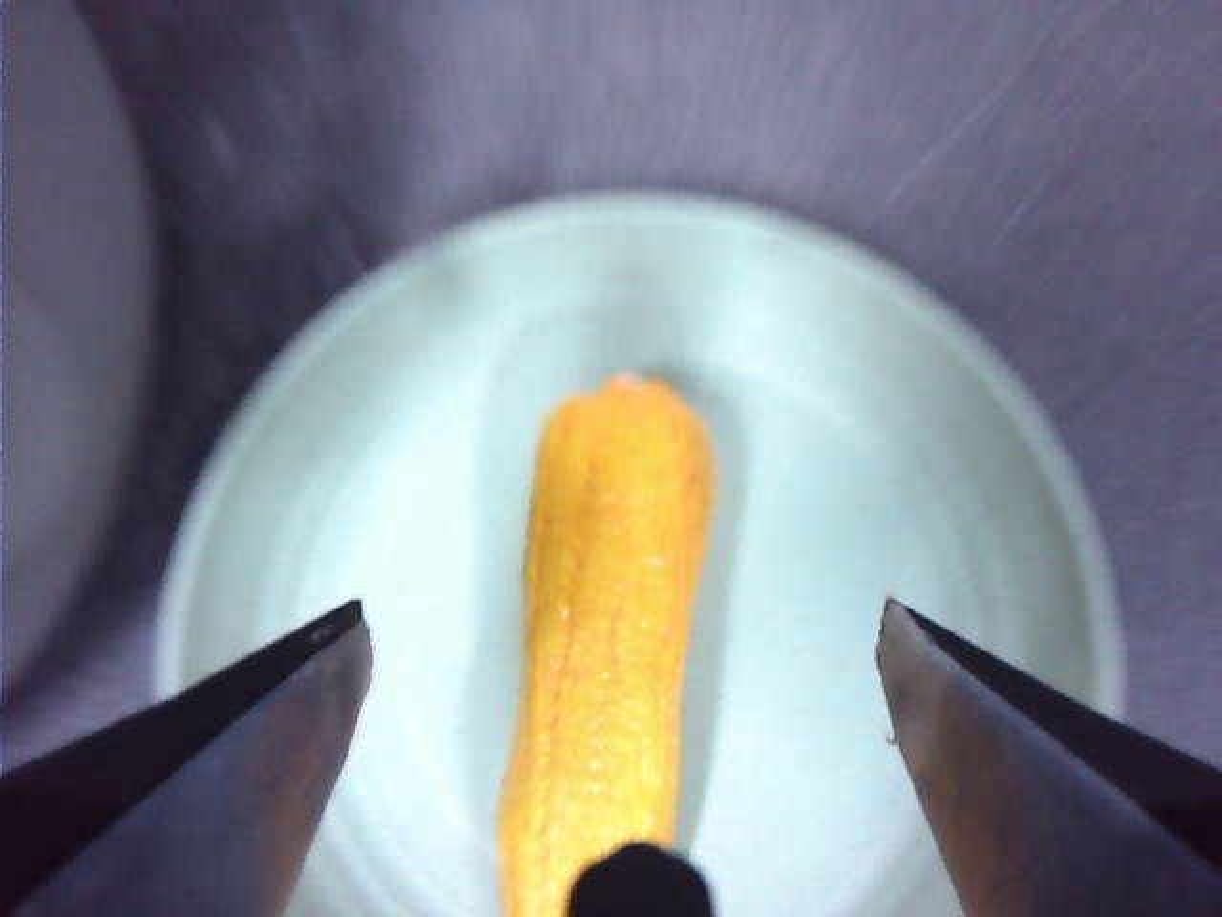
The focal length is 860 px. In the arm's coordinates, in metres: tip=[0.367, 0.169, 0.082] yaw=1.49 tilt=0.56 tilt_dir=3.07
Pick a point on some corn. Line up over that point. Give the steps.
Corn: at (613, 629)
Where the gripper would land: (623, 622)
Offset right in the image: about -0.002 m
Offset up in the image: about -0.001 m
Image right, in the arm's axes = (cos(yaw), sin(yaw)) = (cos(1.49), sin(1.49)) = (0.081, 0.997)
Image up, in the arm's axes = (-sin(yaw), cos(yaw)) = (-0.997, 0.081)
Move = offset right * image right + offset up * image up = -0.002 * (0.081, 0.997) + (-0.001) * (-0.997, 0.081) = (0.001, -0.002) m
Target = tip + move = (0.367, 0.169) + (0.001, -0.002) = (0.368, 0.167) m
Distance to move = sqrt(0.001^2 + (-0.002)^2) = 0.002 m
Lined up before the move (within 0.02 m)? 0.002 < 0.02, so yes
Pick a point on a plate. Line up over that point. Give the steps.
Plate: at (898, 383)
Where the gripper would land: (623, 622)
Offset right in the image: about 0.063 m
Offset up in the image: about 0.055 m
Image right, in the arm's axes = (cos(yaw), sin(yaw)) = (cos(1.49), sin(1.49)) = (0.081, 0.997)
Image up, in the arm's axes = (-sin(yaw), cos(yaw)) = (-0.997, 0.081)
Move = offset right * image right + offset up * image up = 0.063 * (0.081, 0.997) + 0.055 * (-0.997, 0.081) = (-0.050, 0.067) m
Target = tip + move = (0.367, 0.169) + (-0.050, 0.067) = (0.317, 0.236) m
Distance to move = sqrt((-0.050)^2 + 0.067^2) = 0.084 m
Lined up before the move (within 0.02 m)? 0.084 >= 0.02, so no
